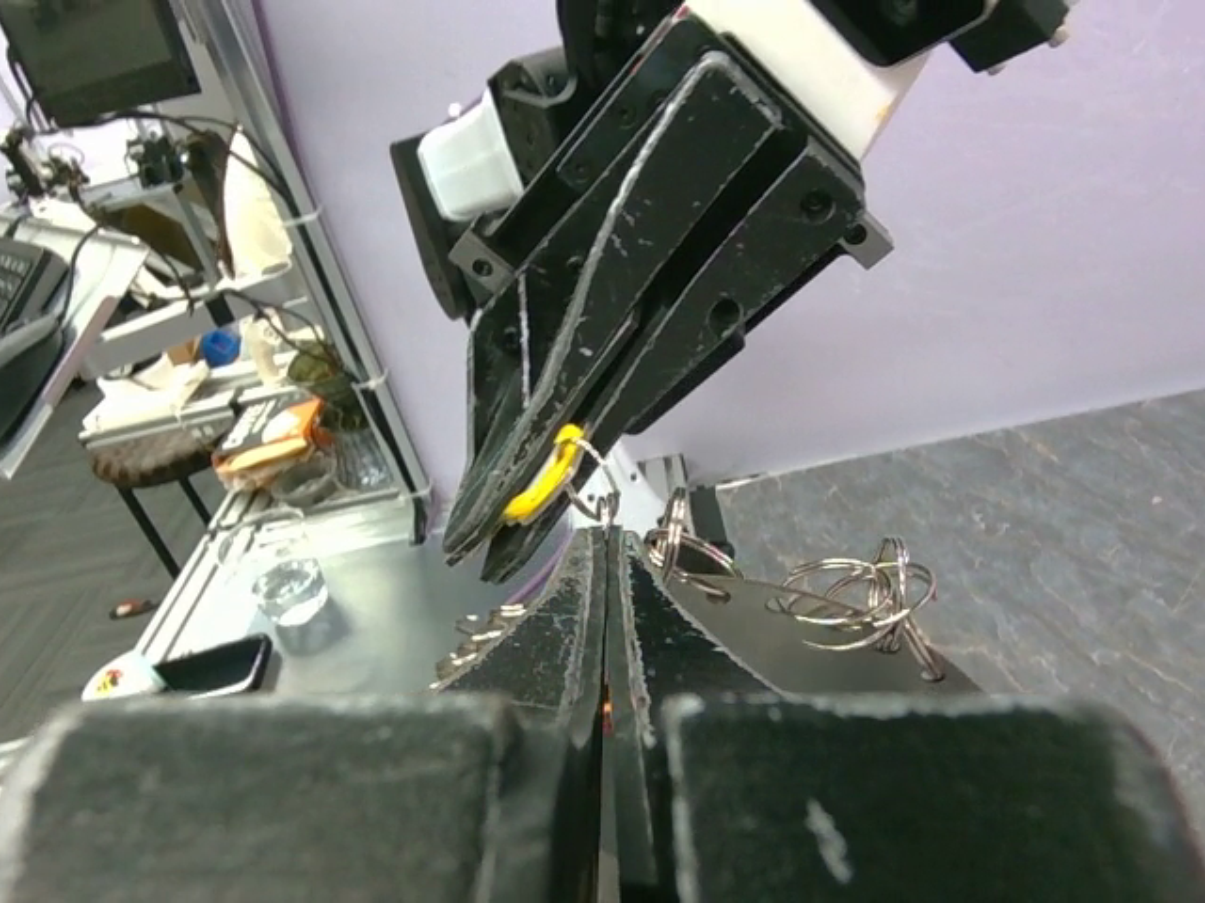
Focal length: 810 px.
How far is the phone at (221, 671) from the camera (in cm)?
77.2
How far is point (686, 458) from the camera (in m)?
0.93
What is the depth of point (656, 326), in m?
0.19
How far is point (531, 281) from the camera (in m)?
0.22
